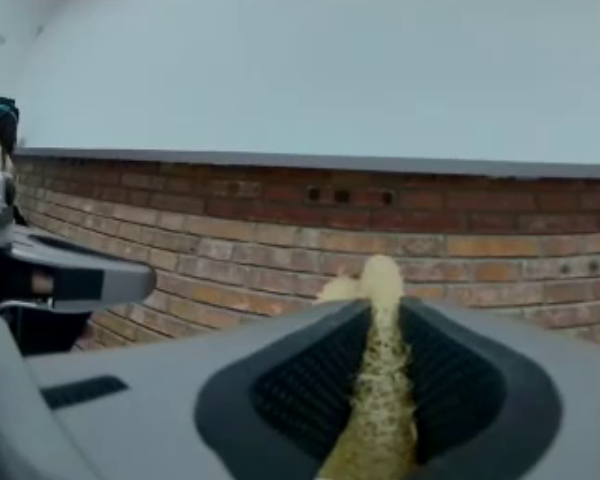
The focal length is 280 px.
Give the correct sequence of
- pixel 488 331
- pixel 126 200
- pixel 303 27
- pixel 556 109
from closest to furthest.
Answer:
pixel 488 331
pixel 556 109
pixel 303 27
pixel 126 200

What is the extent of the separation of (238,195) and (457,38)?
2.443 feet

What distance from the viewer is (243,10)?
780 mm

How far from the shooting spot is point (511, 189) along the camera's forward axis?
1.845 feet

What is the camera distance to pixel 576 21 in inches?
15.32

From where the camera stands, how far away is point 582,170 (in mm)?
416

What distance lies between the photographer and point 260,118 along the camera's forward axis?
2.190 ft

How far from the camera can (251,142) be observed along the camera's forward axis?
0.66 meters

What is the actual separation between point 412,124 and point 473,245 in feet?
1.06

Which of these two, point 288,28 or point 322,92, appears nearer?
point 322,92

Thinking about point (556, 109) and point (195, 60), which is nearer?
point (556, 109)

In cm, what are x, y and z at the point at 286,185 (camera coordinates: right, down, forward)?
(-3.8, -14.3, 77.0)

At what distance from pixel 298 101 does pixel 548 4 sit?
2.766 feet

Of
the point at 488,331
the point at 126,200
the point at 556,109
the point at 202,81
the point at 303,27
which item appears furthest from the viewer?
the point at 126,200

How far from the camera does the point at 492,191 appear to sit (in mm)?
580

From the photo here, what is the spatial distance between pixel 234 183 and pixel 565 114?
0.89 metres

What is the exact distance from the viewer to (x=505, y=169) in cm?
49.0

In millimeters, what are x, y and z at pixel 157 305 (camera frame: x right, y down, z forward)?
(-411, 198, 852)

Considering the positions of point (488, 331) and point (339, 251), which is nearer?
point (488, 331)

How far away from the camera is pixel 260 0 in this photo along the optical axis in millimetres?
765

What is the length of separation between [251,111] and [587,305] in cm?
97.0

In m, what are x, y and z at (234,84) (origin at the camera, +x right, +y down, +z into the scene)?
(-0.201, -0.408, 0.718)

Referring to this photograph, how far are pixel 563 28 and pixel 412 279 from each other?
841 mm
